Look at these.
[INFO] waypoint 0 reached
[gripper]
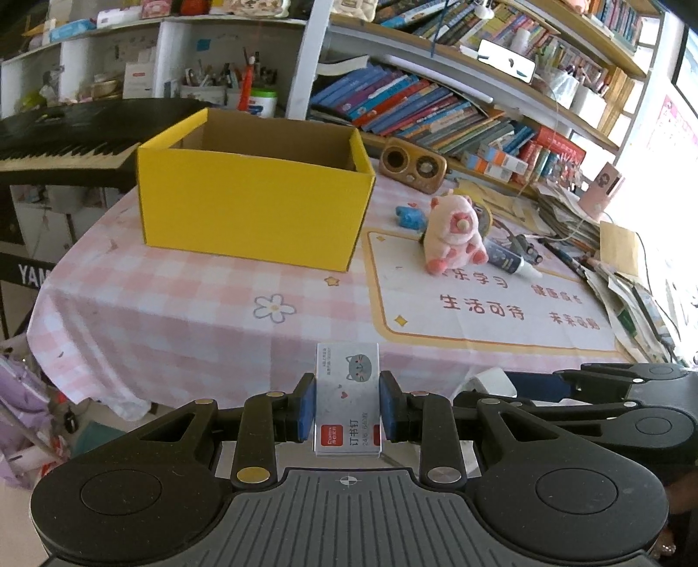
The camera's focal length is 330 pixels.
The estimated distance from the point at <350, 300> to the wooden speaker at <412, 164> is 40.5 cm.
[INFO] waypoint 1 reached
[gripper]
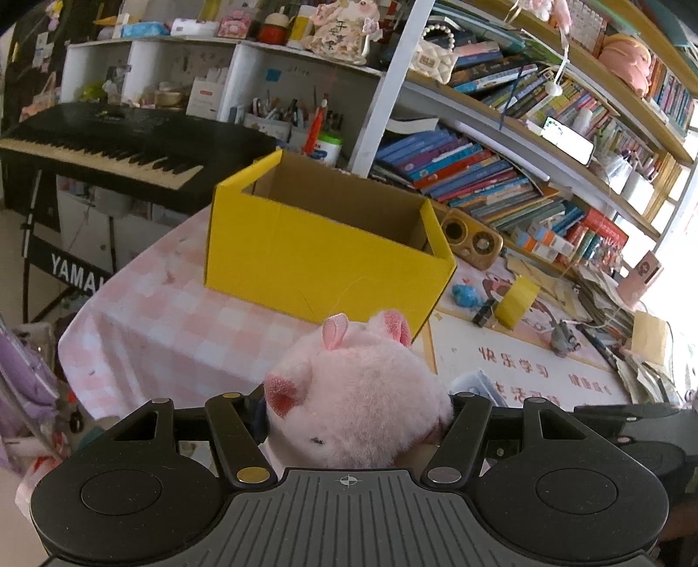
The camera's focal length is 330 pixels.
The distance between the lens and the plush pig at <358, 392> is 9.3 cm.
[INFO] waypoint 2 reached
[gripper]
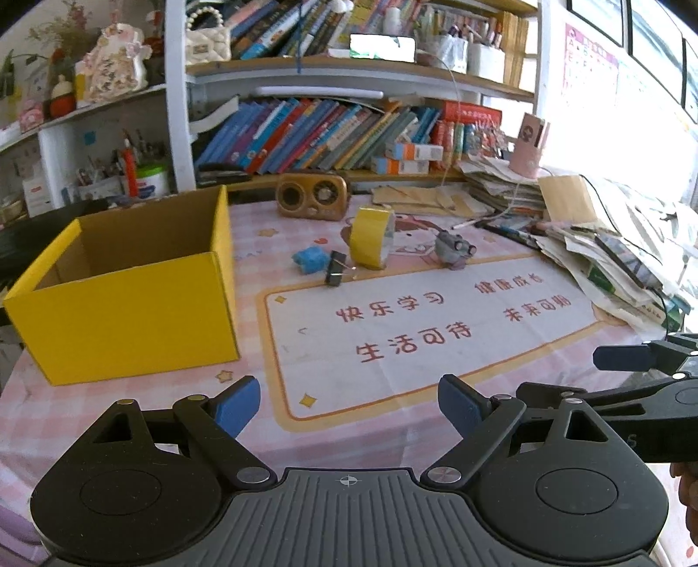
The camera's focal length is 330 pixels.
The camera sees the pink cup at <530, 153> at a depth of 64.2 cm.
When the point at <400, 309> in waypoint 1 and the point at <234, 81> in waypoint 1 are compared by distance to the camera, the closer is the point at <400, 309> in waypoint 1.
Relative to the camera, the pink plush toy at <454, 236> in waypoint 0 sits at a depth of 36.6 cm.
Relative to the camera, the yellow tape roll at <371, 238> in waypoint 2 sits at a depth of 40.6 cm.
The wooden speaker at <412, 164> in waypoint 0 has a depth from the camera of 60.4 cm.
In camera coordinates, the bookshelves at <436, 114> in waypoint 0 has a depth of 73.2 cm.
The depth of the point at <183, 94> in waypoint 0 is 69.6 cm.
